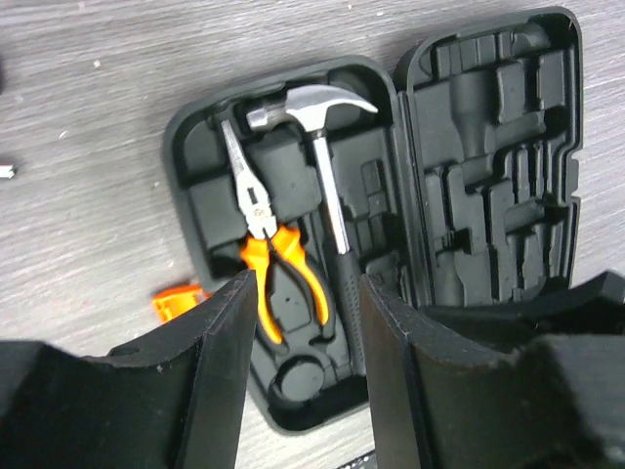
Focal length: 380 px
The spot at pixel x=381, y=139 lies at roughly 245 millimeters from the camera.
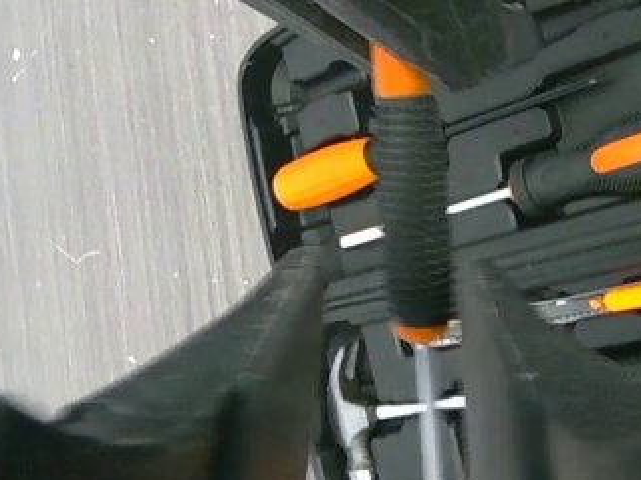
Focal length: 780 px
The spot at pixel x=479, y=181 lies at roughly 344 millimeters from the camera.
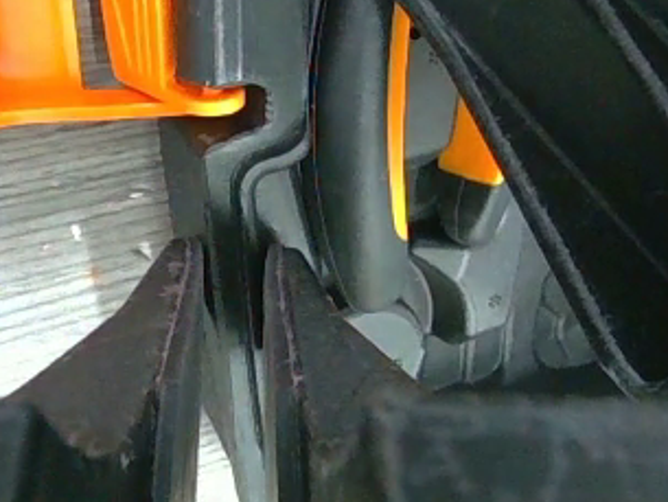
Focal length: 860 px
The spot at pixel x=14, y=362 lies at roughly 163 millimeters from the camera.
